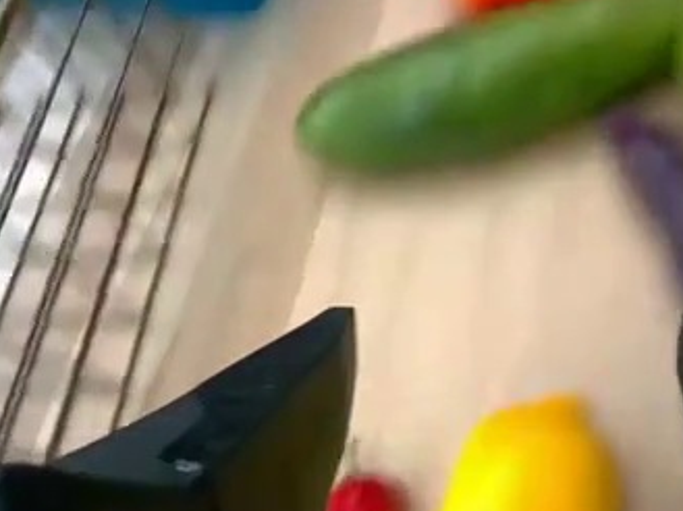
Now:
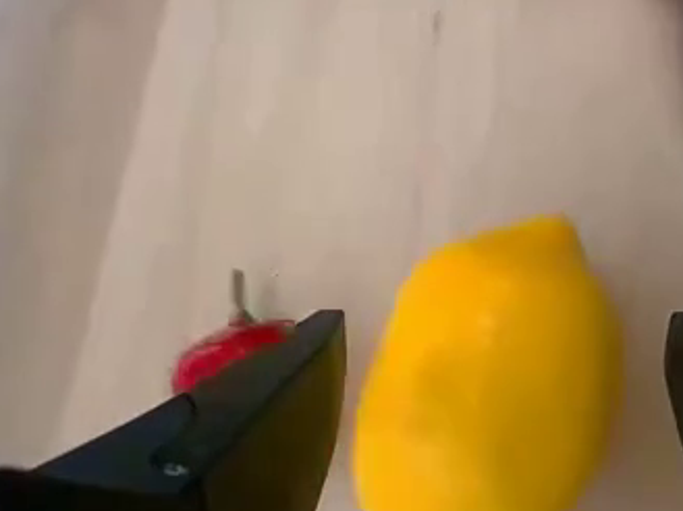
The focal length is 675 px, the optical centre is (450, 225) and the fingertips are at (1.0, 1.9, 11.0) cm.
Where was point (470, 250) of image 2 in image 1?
[512, 414]
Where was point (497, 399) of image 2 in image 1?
out of view
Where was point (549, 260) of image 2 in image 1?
[567, 421]
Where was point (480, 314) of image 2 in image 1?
[518, 458]
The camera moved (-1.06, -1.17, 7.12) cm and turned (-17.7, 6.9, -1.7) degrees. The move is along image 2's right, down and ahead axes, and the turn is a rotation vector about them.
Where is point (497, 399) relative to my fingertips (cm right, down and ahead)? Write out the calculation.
Match in image 1: out of view, so can't triangulate
Depth by eye ≈ 12.7 cm
Right of the camera = (x - centre x) · depth / focal length = (497 - 450) · 12.7 / 675 = 0.9 cm
Down from the camera = (y - centre y) · depth / focal length = (399 - 225) · 12.7 / 675 = 3.3 cm
From the fingertips = (right, down, depth) - fingertips = (0.9, 3.3, 12.7) - (1.0, 1.9, 11.0) = (-0.1, 1.4, 1.7) cm
Would the fingertips close on that exact spot? no
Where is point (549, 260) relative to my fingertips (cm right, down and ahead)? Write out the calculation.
Match in image 1: (567, 421)
Lens distortion: small
Without the rotation = (567, 421) rotated by (17.7, -6.9, 1.7) degrees = (479, 208)
Parallax in x = 479 - 549 = -70 px
Pixels from centre = 479 - 450 = 29 px
Depth = (focal length · move right - pixels from centre · move ahead) / parallax = (675 · (-1.06) - 29 · 7.12) / (-70) = (-715.5 - 206.48) / (-70) = -921.98 / (-70) = 13.2 cm
Right of the camera = (x - centre x) · depth / focal length = (549 - 450) · 13.2 / 675 = 1.9 cm
Down from the camera = (y - centre y) · depth / focal length = (260 - 225) · 13.2 / 675 = 0.7 cm
From the fingertips = (right, down, depth) - fingertips = (1.9, 0.7, 13.2) - (1.0, 1.9, 11.0) = (0.9, -1.2, 2.2) cm
Would the fingertips close on that exact spot? no
